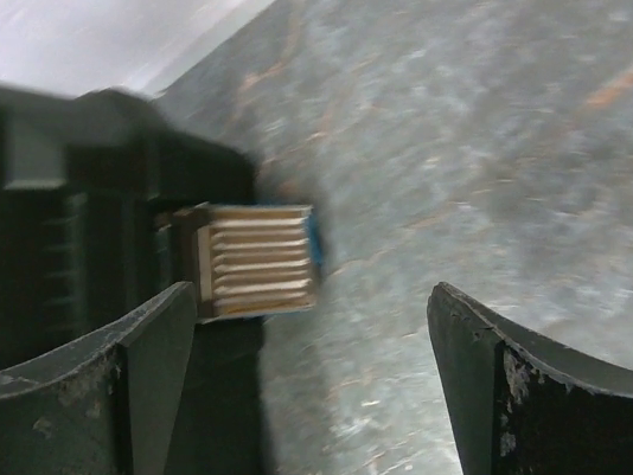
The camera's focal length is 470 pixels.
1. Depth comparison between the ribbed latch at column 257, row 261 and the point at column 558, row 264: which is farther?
The ribbed latch at column 257, row 261, I'd say.
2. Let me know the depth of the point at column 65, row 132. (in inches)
Close to 8.5 inches.
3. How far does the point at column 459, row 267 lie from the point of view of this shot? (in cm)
The camera is 25.7 centimetres from the point at column 459, row 267.
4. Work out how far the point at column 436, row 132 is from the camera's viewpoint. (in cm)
Close to 26.6 centimetres.
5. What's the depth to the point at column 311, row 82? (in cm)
About 31.9 centimetres.
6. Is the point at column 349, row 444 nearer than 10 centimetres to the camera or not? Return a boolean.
false
